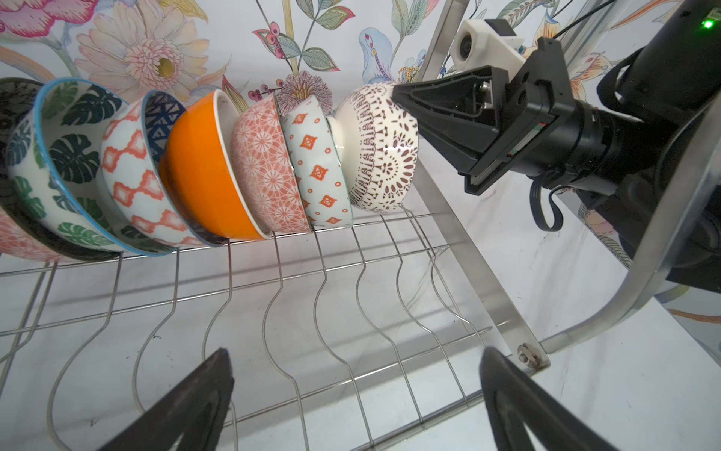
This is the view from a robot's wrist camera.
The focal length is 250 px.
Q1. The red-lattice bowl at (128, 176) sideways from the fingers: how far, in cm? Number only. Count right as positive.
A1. -13.5

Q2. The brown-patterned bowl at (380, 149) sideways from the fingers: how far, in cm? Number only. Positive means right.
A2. 2.0

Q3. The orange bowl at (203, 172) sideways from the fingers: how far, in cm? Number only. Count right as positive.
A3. -9.9

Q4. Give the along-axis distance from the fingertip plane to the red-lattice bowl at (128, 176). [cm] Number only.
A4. 8.6

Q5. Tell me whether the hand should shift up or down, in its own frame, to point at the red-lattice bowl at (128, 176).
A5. up

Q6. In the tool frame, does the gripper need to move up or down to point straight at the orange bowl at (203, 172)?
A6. up

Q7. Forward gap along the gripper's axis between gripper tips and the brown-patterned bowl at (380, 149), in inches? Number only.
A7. 5.1

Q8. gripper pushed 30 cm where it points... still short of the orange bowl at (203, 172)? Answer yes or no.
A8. no

